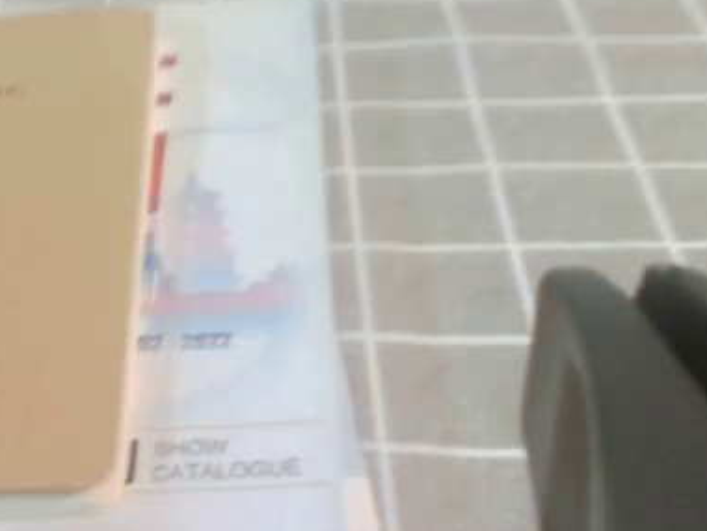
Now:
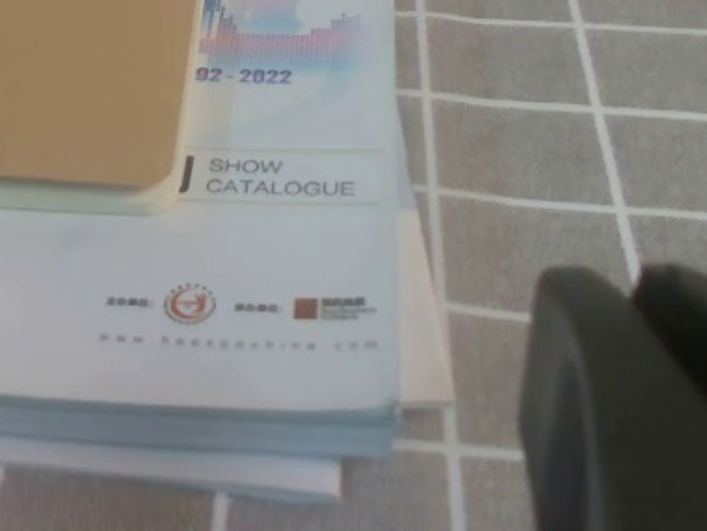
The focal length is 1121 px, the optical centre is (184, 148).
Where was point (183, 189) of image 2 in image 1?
[128, 479]
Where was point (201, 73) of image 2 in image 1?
[143, 342]
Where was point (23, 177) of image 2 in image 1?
out of view
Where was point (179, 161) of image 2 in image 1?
[123, 452]
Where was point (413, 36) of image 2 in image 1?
[353, 271]
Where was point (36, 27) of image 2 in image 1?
out of view
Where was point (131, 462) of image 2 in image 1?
out of view
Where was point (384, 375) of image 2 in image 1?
out of view
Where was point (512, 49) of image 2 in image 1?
[451, 277]
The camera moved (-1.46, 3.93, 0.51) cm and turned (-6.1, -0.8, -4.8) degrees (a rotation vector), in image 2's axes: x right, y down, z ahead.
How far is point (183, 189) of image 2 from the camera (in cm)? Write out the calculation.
Same point in image 1: (128, 479)
Lens distortion: small
Corrected for the turn = (128, 479) rotated by (6.1, 0.8, 4.8) degrees = (123, 348)
Shift in y = 348 − 189 = 159 px
Pixels from centre = 348 − 148 = 200 px
Depth = (focal length × move down − pixels from centre × move ahead) ÷ shift = (1121 × 3.93 − 200 × 0.51) ÷ 159 = (4405.53 − 102) ÷ 159 = 4303.53 ÷ 159 = 27.1 cm
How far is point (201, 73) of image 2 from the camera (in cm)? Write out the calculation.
Same point in image 1: (143, 342)
Lens distortion: small
Corrected for the turn = (143, 342) rotated by (6.1, 0.8, 4.8) degrees = (148, 218)
Shift in y = 218 − 73 = 145 px
Pixels from centre = 218 − 148 = 70 px
Depth = (focal length × move down − pixels from centre × move ahead) ÷ shift = (1121 × 3.93 − 70 × 0.51) ÷ 145 = (4405.53 − 35.7) ÷ 145 = 4369.83 ÷ 145 = 30.1 cm
